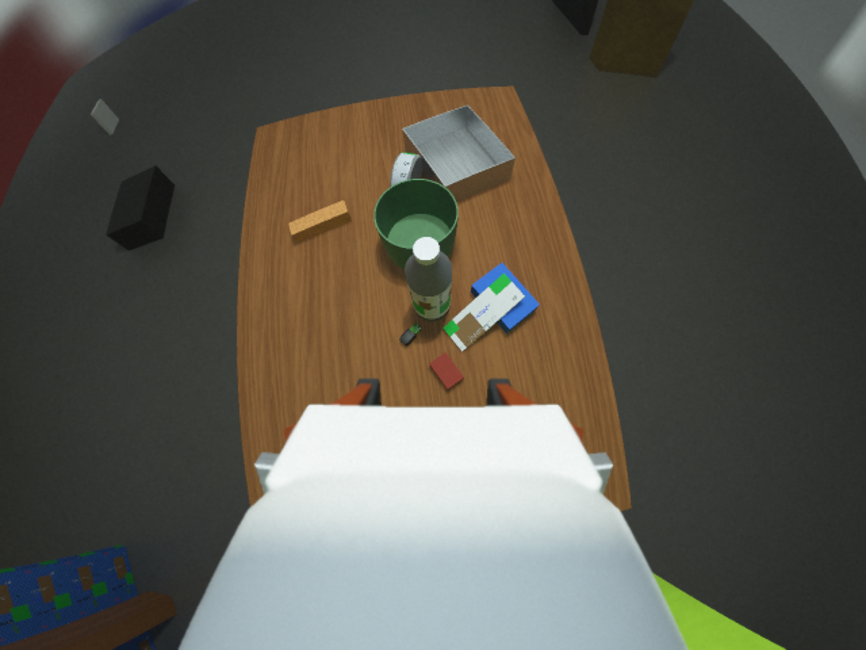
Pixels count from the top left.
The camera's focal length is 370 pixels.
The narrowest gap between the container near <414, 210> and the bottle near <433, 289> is 21 millimeters.
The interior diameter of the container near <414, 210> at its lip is 123 millimeters.
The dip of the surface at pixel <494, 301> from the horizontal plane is 22 deg.
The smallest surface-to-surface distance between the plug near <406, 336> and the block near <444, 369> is 46 millimeters.
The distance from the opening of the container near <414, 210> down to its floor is 94 millimeters.
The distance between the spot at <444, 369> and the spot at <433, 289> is 145 millimeters.
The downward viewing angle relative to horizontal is 74 deg.
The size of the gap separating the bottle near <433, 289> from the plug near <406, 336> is 12 millimeters.
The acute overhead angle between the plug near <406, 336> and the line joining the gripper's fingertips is 48 deg.
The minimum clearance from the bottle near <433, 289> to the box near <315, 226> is 187 millimeters.
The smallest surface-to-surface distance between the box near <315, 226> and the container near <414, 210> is 72 millimeters.
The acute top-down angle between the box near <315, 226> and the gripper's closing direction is 22 deg.
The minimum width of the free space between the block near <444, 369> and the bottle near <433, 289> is 56 millimeters.
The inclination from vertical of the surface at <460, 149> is 90 deg.
